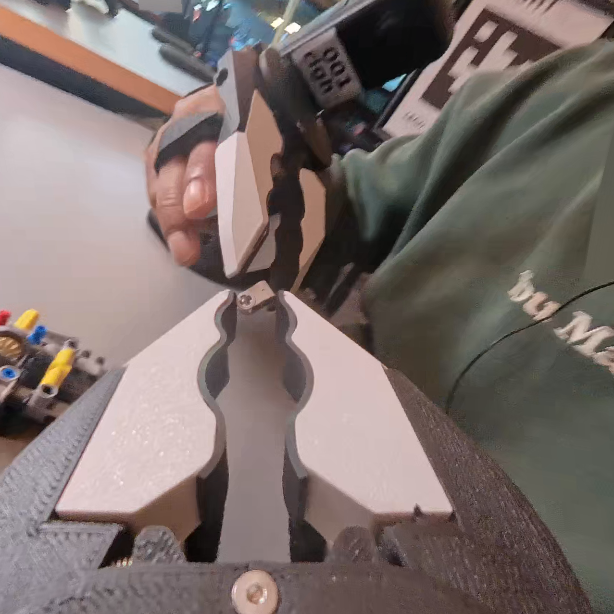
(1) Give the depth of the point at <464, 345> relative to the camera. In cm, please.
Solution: The depth is 27.3 cm.
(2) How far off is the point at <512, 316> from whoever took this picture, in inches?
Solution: 10.4 in.
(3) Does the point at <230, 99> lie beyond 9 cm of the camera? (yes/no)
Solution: Yes
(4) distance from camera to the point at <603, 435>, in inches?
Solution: About 8.1 in from the camera.
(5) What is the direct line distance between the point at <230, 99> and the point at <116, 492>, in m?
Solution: 0.171 m
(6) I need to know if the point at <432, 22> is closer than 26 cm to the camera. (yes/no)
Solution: Yes
